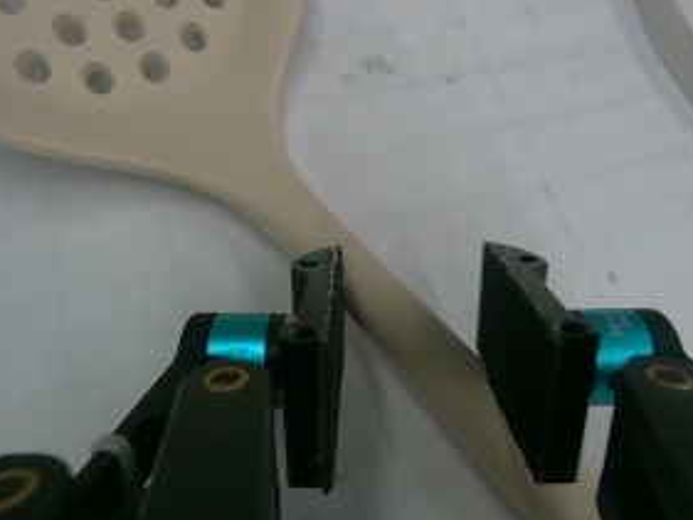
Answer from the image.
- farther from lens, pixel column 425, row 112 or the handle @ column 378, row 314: pixel column 425, row 112
